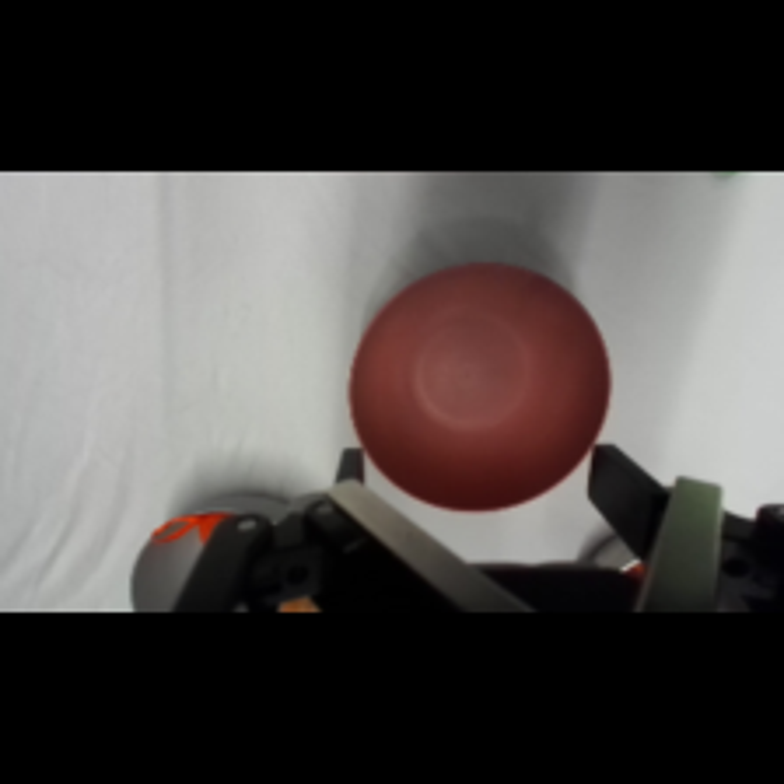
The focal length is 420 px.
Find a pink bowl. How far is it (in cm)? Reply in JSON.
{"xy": [477, 386], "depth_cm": 33.9}
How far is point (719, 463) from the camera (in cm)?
35.1
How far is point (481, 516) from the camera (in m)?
0.376
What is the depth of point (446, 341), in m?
0.332
